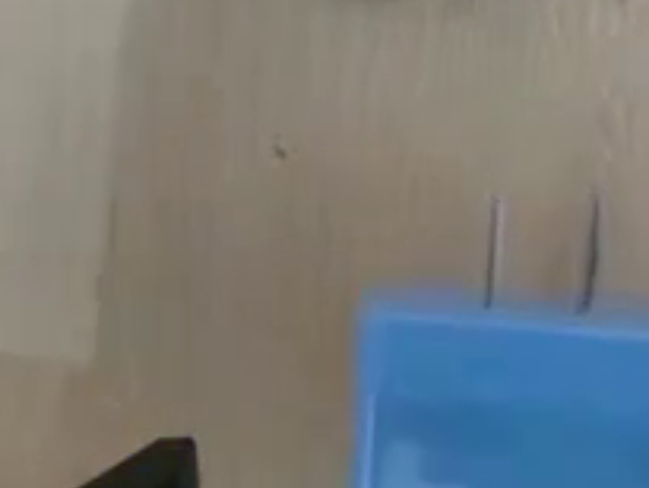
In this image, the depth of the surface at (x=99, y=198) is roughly 151 mm.
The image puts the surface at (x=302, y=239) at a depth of 147 mm.
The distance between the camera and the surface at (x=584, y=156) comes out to 139 mm.
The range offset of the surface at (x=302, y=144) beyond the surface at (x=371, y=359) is 21 mm.
